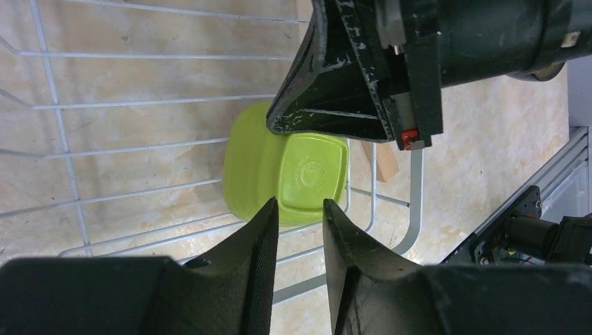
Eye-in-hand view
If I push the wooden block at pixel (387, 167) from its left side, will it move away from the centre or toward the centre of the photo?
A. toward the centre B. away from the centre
B
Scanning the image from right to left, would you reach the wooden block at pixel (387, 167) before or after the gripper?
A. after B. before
B
